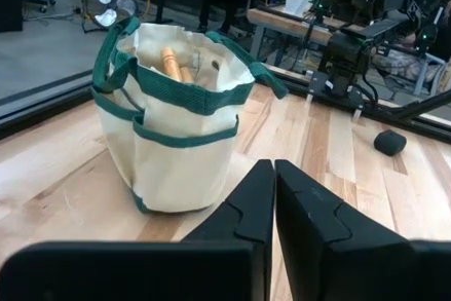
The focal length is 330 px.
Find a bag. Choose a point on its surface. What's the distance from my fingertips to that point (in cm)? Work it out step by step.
Where the fingertips would meet: pixel (276, 178), depth ≈ 11.0 cm
Bag: pixel (167, 117), depth ≈ 27.0 cm
Ahead = object depth − fingertip depth = 27.0 − 11.0 = 16.0 cm
Right of the fingertips ≈ -7.3 cm
Down from the fingertips ≈ -2.1 cm
Distance = √(ahead² + right² + down²) = √(16.0² + (-7.3)² + (-2.1)²) = 17.7 cm
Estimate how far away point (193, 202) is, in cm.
33.7
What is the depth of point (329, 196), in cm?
7.9
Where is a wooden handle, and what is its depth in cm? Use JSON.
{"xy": [173, 65], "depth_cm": 40.9}
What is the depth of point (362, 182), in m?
0.529
